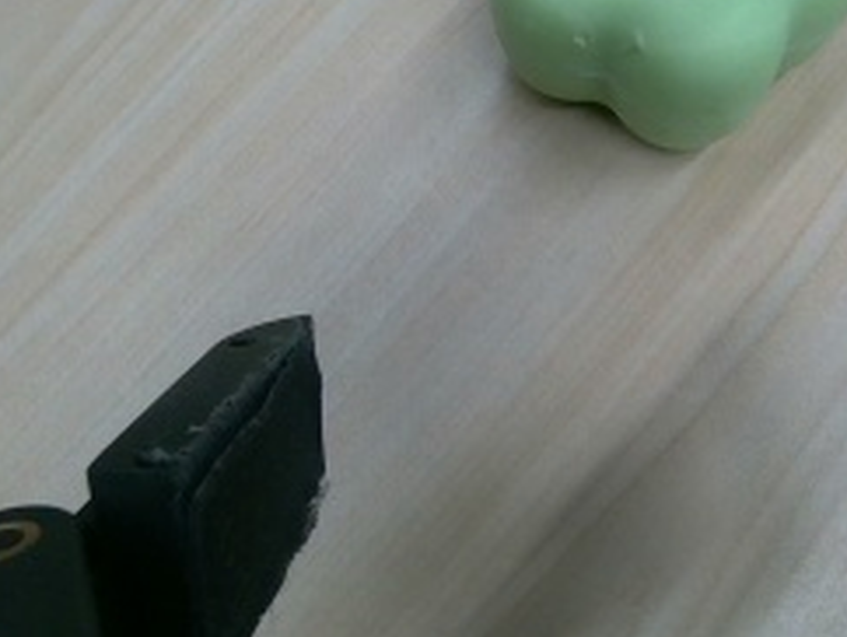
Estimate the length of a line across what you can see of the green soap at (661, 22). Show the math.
True size: about 5.8 cm
Edge pixels: (498, 22), (838, 22)
Apparent size = 838 - 498 = 340 px
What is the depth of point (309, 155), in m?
0.151
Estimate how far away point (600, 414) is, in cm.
13.8
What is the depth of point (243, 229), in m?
0.148
